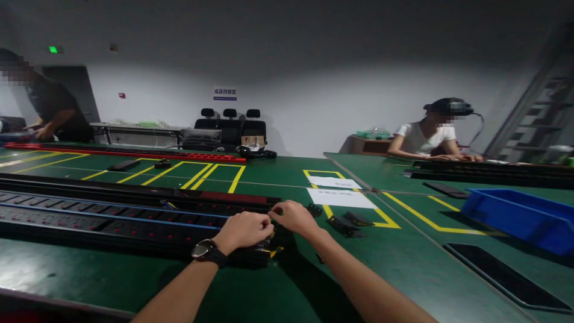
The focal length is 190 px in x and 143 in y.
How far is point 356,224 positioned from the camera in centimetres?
60.6

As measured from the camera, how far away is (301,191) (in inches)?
31.59

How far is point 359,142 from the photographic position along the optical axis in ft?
10.997

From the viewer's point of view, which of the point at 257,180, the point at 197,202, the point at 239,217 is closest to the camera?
the point at 239,217

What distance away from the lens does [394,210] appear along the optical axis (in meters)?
0.756

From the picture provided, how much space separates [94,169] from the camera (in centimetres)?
74.6

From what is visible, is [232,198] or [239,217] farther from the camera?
[232,198]

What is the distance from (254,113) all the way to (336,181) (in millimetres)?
2447

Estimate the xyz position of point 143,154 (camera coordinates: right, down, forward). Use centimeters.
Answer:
(-89.7, -5.9, 101.1)

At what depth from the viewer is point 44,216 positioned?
33.9cm

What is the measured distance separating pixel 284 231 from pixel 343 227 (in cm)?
18.3

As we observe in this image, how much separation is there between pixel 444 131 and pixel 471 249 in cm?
162.0

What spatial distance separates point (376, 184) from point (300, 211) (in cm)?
68.0

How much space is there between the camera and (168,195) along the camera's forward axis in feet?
1.754

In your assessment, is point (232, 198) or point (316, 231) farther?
point (232, 198)

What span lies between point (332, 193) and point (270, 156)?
0.585 m

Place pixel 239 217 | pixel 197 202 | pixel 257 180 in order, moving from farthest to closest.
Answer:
pixel 257 180, pixel 197 202, pixel 239 217

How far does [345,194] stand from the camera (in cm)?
84.5

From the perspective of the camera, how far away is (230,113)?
3.002m

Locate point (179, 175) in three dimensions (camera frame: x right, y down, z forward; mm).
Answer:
(-503, 89, 802)

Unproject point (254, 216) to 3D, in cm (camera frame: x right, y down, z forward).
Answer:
(-7.2, 15.9, 40.5)

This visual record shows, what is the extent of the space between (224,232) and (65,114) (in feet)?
6.928
